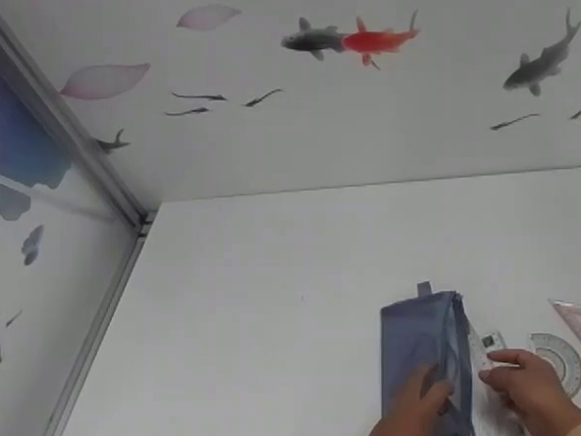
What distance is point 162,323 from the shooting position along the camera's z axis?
0.951 m

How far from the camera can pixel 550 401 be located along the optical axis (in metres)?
0.456

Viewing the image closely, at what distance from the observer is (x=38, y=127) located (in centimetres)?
88.3

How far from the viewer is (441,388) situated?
1.695ft

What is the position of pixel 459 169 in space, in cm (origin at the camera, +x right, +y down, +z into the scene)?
(27.4, -8.1, 81.8)

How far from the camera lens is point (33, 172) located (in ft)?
2.846

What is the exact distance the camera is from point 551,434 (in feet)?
1.464

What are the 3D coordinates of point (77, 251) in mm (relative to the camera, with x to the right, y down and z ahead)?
(-331, 57, 938)

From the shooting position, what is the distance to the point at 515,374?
1.670 ft

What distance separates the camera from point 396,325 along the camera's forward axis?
2.291ft

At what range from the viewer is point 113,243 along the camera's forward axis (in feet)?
3.387
